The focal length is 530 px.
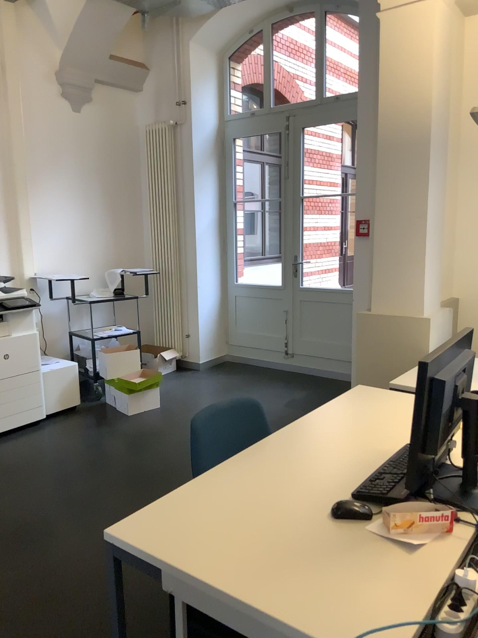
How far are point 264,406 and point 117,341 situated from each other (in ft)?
4.69

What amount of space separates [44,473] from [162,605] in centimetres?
154

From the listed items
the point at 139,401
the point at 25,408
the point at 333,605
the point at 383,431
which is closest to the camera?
the point at 333,605

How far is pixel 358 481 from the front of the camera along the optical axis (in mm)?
1666

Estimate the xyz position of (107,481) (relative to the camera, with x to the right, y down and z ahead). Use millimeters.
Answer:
(-798, 1030, 3230)

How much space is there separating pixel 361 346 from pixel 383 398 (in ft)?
3.67

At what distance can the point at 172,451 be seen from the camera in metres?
3.69

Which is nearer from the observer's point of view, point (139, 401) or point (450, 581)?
point (450, 581)

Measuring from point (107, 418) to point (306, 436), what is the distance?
8.85 ft

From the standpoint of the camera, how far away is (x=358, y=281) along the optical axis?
4367mm

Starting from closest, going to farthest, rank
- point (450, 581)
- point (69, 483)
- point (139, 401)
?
point (450, 581) → point (69, 483) → point (139, 401)

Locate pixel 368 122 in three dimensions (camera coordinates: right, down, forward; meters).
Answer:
(1.04, -1.51, 4.22)

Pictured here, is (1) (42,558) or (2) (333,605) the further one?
(1) (42,558)

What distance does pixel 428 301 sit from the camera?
345 centimetres

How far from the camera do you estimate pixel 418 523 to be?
138 centimetres

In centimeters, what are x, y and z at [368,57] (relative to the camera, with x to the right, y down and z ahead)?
(104, -203, 423)

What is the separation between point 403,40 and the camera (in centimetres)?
314

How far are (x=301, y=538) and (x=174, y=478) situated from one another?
2.07 metres

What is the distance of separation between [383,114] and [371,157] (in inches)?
38.5

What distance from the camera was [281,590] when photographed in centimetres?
116

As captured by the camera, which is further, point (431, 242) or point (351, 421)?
point (431, 242)

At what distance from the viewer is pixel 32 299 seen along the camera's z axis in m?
4.11

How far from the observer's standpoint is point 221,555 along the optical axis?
1286 millimetres
